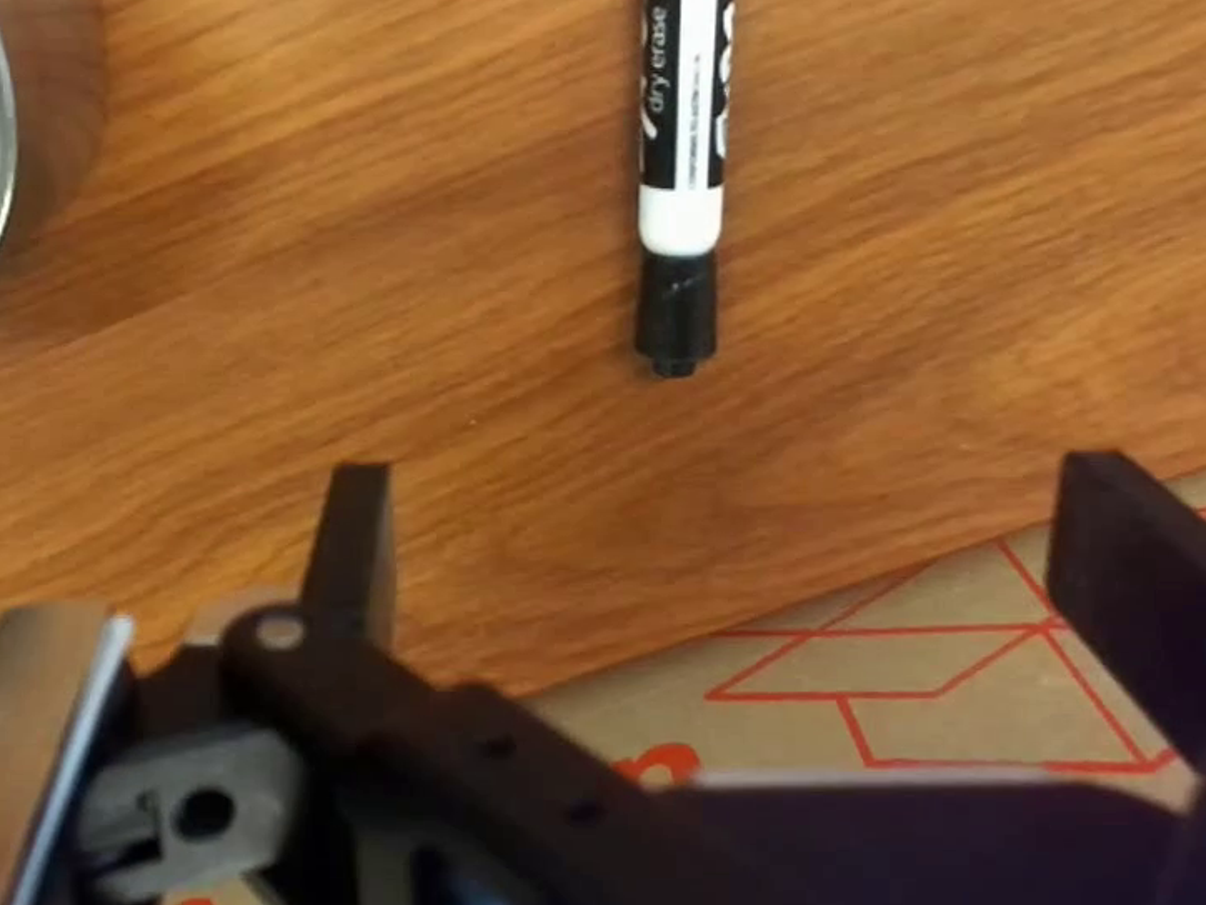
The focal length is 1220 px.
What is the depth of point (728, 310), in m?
0.28
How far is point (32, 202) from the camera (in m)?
0.22
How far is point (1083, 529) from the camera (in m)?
0.15
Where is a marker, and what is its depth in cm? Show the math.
Position in the image: (683, 310)
Endpoints: (643, 66), (730, 69)
Size in pixels = √((730 - 643)² + (69 - 66)²) = 87 px
True size ≈ 1.8 cm
Distance = focal length × true size / size in pixels = 1220 × 1.8 / 87 = 25.2 cm
